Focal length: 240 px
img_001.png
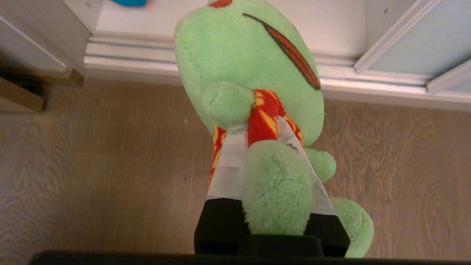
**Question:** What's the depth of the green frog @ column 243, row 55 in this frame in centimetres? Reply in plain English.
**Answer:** Seen from the camera, the green frog @ column 243, row 55 lies at a depth of 13.2cm.

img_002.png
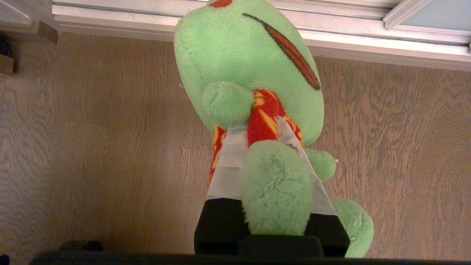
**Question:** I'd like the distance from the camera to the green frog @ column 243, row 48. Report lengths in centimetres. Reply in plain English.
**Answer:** The green frog @ column 243, row 48 appears at a camera distance of 13.5cm.

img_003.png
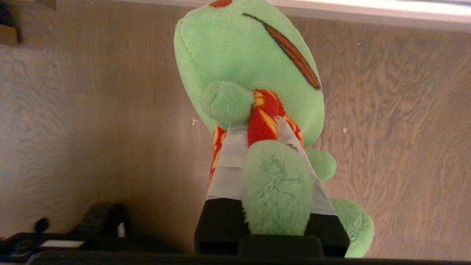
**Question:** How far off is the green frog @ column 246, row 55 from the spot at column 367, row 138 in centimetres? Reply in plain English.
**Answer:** The segment joining the spot at column 367, row 138 and the green frog @ column 246, row 55 has a length of 56.9cm.

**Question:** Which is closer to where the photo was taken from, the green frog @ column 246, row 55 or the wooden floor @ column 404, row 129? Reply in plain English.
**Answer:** Measured from the camera, the closer of the green frog @ column 246, row 55 and the wooden floor @ column 404, row 129 is the green frog.

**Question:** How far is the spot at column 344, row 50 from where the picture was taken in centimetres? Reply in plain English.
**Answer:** The camera sees the spot at column 344, row 50 at a depth of 55.4cm.

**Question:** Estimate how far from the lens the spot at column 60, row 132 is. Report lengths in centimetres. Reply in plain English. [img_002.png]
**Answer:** From where the picture was taken, the spot at column 60, row 132 is about 57.5cm away.

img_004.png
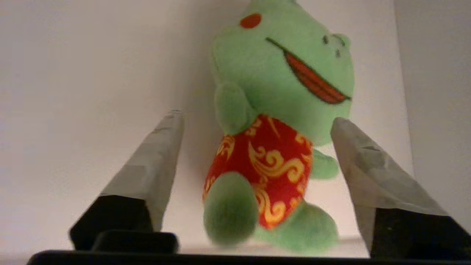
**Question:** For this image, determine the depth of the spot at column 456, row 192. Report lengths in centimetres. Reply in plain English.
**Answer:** From the lens, the spot at column 456, row 192 is about 22.9cm away.

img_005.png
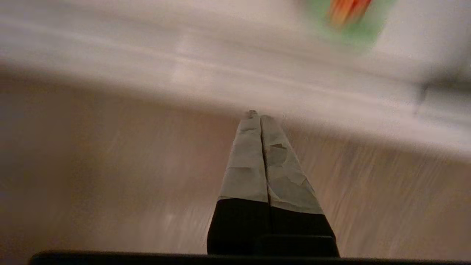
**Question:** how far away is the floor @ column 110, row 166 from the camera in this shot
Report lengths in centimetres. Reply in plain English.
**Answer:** The distance between the lens and the floor @ column 110, row 166 is 40.5cm.

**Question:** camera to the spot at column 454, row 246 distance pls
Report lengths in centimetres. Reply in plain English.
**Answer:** The camera is separated from the spot at column 454, row 246 by 50.4cm.

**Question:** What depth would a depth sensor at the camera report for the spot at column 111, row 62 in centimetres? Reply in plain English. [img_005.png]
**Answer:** In camera coordinates, the spot at column 111, row 62 has a depth of 30.5cm.

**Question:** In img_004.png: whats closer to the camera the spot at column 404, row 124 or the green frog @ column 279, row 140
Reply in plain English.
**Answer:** Comparing the spot at column 404, row 124 with the green frog @ column 279, row 140, the nearer to the camera is the green frog @ column 279, row 140.

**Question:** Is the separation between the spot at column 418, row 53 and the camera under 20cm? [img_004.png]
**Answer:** no

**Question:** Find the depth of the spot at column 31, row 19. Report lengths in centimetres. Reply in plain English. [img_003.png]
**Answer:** The spot at column 31, row 19 has a depth from the camera of 55.5cm.

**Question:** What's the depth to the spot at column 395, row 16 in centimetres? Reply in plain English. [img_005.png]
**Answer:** Relative to the camera, the spot at column 395, row 16 sits at a depth of 30.7cm.

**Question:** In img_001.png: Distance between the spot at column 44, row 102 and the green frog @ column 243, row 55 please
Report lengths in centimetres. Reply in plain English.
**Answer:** As the crow flies, the spot at column 44, row 102 to the green frog @ column 243, row 55 is 76.8cm.

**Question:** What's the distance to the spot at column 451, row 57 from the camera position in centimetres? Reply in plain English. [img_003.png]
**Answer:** The distance from the camera to the spot at column 451, row 57 is 55.5cm.

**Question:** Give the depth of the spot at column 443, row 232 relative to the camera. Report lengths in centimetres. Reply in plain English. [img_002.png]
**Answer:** Judging by eye, the spot at column 443, row 232 is 59.7cm from the camera.

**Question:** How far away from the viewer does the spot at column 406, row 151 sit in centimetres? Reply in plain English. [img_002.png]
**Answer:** The depth at the spot at column 406, row 151 is 59.5cm.

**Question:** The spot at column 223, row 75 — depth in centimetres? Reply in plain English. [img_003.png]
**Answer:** Judging by eye, the spot at column 223, row 75 is 13.2cm from the camera.

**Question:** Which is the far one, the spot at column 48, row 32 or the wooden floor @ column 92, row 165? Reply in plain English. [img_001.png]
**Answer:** Of the spot at column 48, row 32 and the wooden floor @ column 92, row 165, the one sitting further away is the wooden floor @ column 92, row 165.

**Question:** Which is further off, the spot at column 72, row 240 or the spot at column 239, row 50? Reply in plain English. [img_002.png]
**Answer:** Seen from the camera, of the spot at column 72, row 240 and the spot at column 239, row 50 the further one is the spot at column 72, row 240.

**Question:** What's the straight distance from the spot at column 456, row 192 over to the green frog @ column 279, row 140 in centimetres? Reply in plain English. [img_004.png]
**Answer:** Measured in 3D, the distance from the spot at column 456, row 192 to the green frog @ column 279, row 140 is 21.5cm.

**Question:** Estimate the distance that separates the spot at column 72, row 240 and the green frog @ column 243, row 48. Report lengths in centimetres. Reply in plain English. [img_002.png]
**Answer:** The estimated distance from the green frog @ column 243, row 48 to the spot at column 72, row 240 is 66.5cm.

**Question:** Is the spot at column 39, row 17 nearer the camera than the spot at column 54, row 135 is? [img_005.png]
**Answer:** yes

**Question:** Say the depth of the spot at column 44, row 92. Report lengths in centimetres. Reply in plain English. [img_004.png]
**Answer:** The camera sees the spot at column 44, row 92 at a depth of 16.5cm.

